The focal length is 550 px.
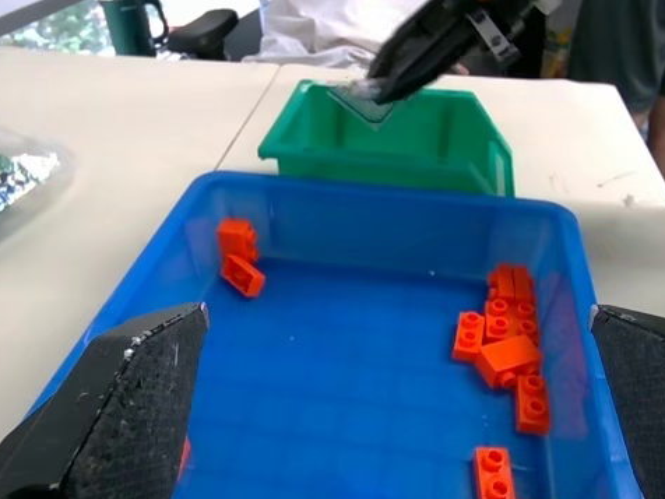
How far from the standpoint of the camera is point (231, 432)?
0.278 metres

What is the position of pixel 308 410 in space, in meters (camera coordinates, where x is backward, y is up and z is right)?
(-0.288, -0.085, -0.013)

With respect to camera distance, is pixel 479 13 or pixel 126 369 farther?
pixel 479 13

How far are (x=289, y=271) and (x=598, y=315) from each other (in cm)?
29.0

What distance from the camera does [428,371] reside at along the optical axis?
0.306m

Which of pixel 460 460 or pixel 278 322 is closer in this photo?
pixel 460 460

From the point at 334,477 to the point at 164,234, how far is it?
0.170 meters

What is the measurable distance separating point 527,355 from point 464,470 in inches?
2.90

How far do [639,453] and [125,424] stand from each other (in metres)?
0.076

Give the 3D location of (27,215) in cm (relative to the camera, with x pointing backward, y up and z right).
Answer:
(-47.0, 2.8, -25.6)

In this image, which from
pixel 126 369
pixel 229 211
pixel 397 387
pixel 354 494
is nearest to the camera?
pixel 126 369

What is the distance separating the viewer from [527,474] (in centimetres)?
25.2

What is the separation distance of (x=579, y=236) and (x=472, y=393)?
0.109 m

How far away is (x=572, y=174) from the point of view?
0.506m

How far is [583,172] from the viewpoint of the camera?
508mm

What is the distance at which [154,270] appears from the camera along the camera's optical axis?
307 millimetres

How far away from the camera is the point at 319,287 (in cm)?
36.5

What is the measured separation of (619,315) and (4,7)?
111.6 centimetres

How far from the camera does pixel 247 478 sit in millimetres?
258

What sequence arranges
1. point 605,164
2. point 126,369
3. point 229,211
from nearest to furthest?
1. point 126,369
2. point 229,211
3. point 605,164

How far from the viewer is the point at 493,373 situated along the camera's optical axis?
0.288 meters

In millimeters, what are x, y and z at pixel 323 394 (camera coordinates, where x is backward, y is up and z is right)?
(-295, -79, -5)

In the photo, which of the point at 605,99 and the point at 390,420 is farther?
the point at 605,99
